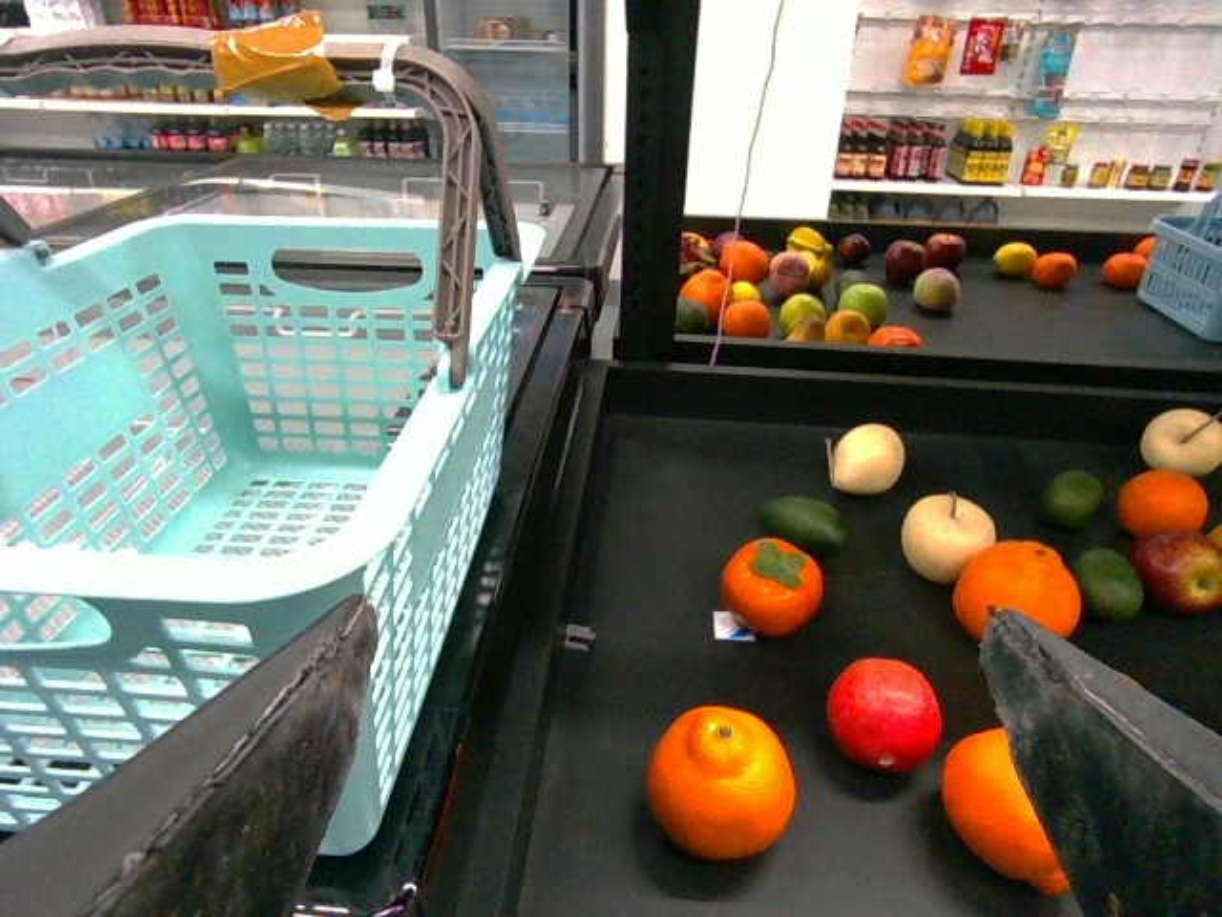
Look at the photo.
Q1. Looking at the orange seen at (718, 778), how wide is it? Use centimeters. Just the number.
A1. 9.3

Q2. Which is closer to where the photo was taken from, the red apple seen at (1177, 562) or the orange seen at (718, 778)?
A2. orange

